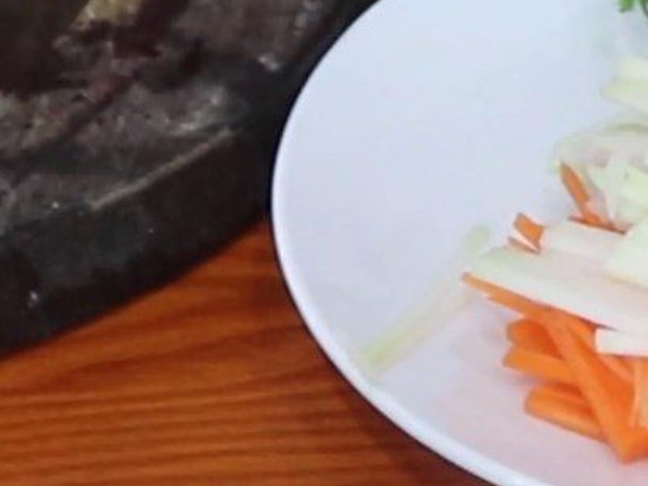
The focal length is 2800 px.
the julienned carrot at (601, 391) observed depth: 61.0 cm.
